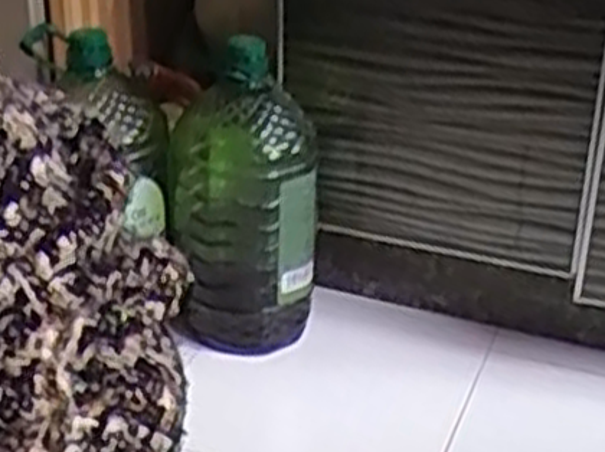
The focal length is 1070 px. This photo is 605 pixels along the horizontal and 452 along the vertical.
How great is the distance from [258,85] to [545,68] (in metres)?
0.294

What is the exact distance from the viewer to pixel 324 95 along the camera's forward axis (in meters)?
1.160

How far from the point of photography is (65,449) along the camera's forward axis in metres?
0.239

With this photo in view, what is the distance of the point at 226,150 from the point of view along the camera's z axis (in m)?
1.136

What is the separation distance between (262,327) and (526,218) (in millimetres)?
310

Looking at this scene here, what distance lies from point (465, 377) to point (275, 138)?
13.30 inches

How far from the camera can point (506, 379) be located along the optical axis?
1167 mm

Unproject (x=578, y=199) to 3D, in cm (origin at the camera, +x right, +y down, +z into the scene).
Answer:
(29.1, -2.8, 114.6)

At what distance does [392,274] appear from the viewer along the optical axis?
50.20 inches

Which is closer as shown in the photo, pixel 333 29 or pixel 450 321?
pixel 333 29

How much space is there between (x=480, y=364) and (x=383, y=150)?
259 mm

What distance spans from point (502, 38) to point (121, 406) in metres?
0.896

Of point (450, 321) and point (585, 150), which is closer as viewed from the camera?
point (585, 150)

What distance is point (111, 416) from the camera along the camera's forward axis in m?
0.250

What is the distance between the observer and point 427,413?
115.4 centimetres

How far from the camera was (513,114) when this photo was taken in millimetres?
1130

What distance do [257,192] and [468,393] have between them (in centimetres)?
31.6

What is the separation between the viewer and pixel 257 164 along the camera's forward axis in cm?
109.6

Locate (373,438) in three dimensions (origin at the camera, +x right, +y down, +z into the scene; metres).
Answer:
(0.075, 0.226, 1.143)

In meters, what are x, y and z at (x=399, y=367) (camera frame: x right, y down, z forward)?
(0.108, 0.158, 1.201)
